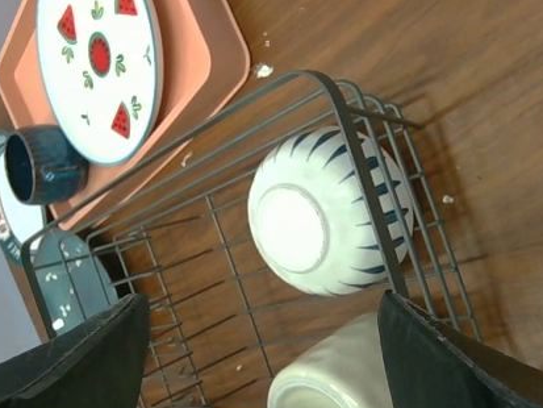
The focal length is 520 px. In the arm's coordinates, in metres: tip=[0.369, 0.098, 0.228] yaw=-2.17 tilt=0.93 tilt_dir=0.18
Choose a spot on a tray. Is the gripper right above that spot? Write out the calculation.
Tray: at (208, 59)
Spot straight below the gripper: (514, 198)
Offset right in the picture ≈ -0.210 m
Offset up in the picture ≈ 0.082 m
Picture right, in the arm's axes = (cos(yaw), sin(yaw)) = (cos(-2.17), sin(-2.17)) = (-0.564, -0.826)
Picture up, in the arm's axes = (-sin(yaw), cos(yaw)) = (0.826, -0.564)
Move = offset right * picture right + offset up * picture up = -0.210 * (-0.564, -0.826) + 0.082 * (0.826, -0.564) = (0.186, 0.127) m
Target = tip + move = (0.369, 0.098) + (0.186, 0.127) = (0.555, 0.225) m
Length of the move = sqrt(0.186^2 + 0.127^2) = 0.225 m
Lined up (within 0.02 m)? 0.225 >= 0.02, so no
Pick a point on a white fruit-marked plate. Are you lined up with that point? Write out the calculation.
White fruit-marked plate: at (100, 55)
Spot straight below the gripper: (514, 198)
Offset right in the picture ≈ -0.372 m
Offset up in the picture ≈ 0.092 m
Picture right, in the arm's axes = (cos(yaw), sin(yaw)) = (cos(-2.17), sin(-2.17)) = (-0.564, -0.826)
Picture up, in the arm's axes = (-sin(yaw), cos(yaw)) = (0.826, -0.564)
Move = offset right * picture right + offset up * picture up = -0.372 * (-0.564, -0.826) + 0.092 * (0.826, -0.564) = (0.286, 0.255) m
Target = tip + move = (0.369, 0.098) + (0.286, 0.255) = (0.655, 0.353) m
Length of the move = sqrt(0.286^2 + 0.255^2) = 0.383 m
Lined up (within 0.02 m)? 0.383 >= 0.02, so no
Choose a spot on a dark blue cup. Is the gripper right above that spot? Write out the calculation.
Dark blue cup: at (47, 171)
Spot straight below the gripper: (514, 198)
Offset right in the picture ≈ -0.421 m
Offset up in the picture ≈ -0.018 m, after correcting for the viewing angle (in raw pixels, the point is above the landing spot)
Picture right, in the arm's axes = (cos(yaw), sin(yaw)) = (cos(-2.17), sin(-2.17)) = (-0.564, -0.826)
Picture up, in the arm's axes = (-sin(yaw), cos(yaw)) = (0.826, -0.564)
Move = offset right * picture right + offset up * picture up = -0.421 * (-0.564, -0.826) + (-0.018) * (0.826, -0.564) = (0.223, 0.358) m
Target = tip + move = (0.369, 0.098) + (0.223, 0.358) = (0.592, 0.456) m
Length of the move = sqrt(0.223^2 + 0.358^2) = 0.422 m
Lined up (within 0.02 m)? 0.422 >= 0.02, so no
